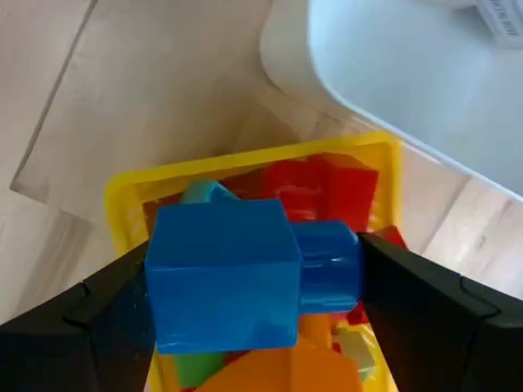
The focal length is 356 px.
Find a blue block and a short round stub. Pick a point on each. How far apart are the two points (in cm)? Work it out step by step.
Blue block: pixel (221, 271), depth ≈ 8.3 cm
Short round stub: pixel (333, 267), depth ≈ 9.2 cm
Difference across the image ≈ 2.9 cm
Depth difference = 9.2 - 8.3 = 0.9 cm
Total distance = sqrt(difference across the image^2 + depth difference^2) = sqrt(2.9^2 + 0.9^2) = 3.0 cm
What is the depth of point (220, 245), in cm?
9.0
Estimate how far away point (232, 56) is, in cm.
17.1
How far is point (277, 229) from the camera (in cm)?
9.5
